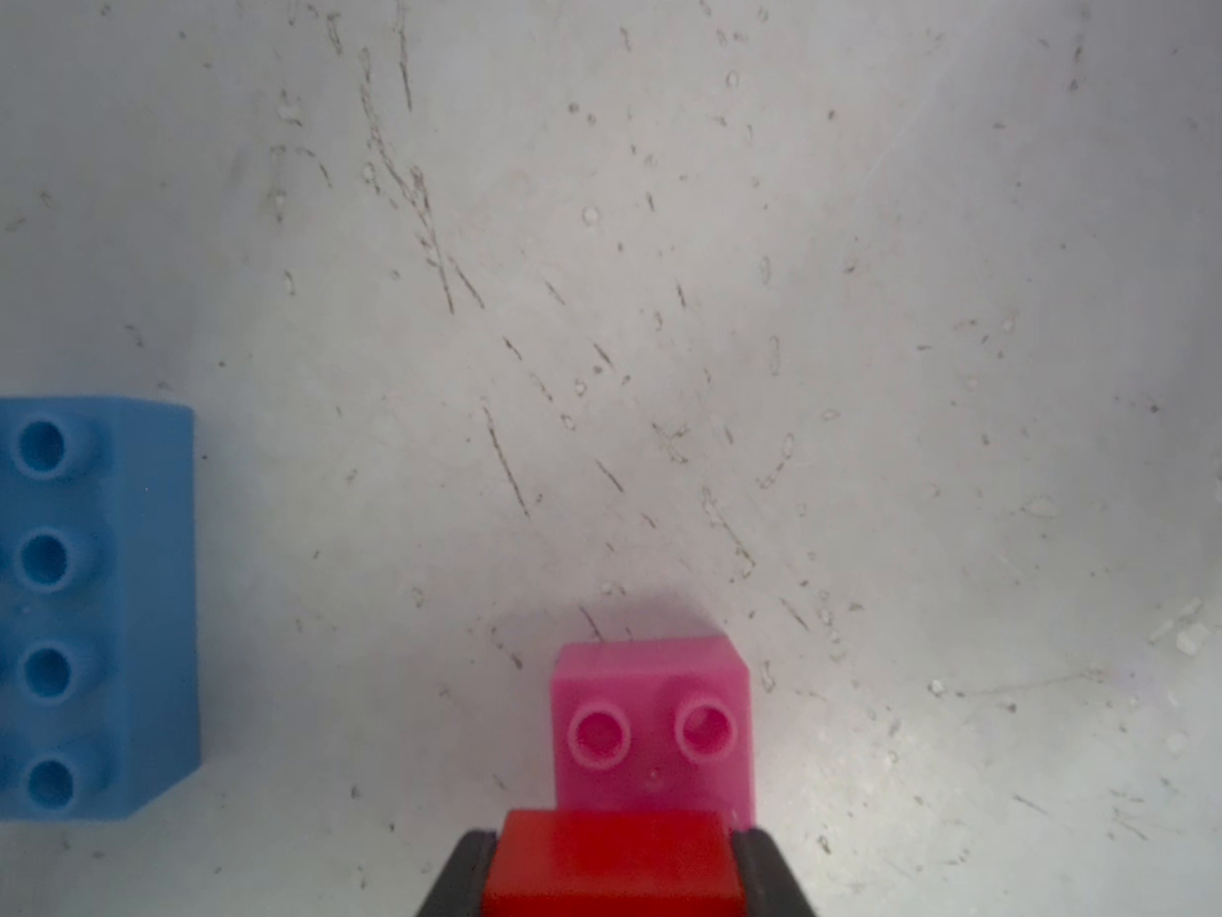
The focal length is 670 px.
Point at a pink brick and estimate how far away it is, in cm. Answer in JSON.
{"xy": [651, 716], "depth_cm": 10.4}
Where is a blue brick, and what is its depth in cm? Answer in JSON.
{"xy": [55, 571], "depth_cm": 10.3}
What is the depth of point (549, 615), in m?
0.123
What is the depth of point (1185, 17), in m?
0.120
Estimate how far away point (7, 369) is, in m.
0.123
